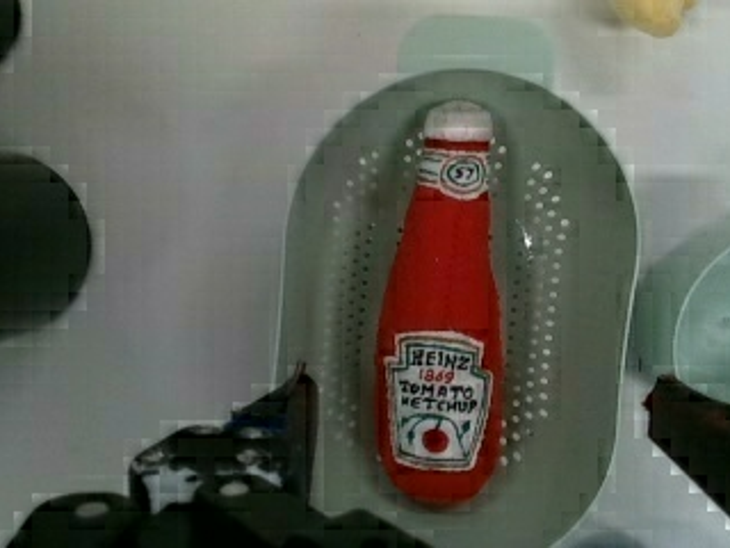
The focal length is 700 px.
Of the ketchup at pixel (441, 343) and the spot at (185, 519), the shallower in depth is the spot at (185, 519).
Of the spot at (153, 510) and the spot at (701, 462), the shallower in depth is the spot at (153, 510).
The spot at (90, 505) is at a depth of 10 centimeters.
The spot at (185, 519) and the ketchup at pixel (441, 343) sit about 16 centimeters from each other.
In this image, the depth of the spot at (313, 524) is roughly 9 centimeters.
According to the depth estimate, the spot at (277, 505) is 10 centimeters from the camera.
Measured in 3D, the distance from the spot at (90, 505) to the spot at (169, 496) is 1 centimeter.
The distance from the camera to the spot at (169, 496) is 10 centimeters.
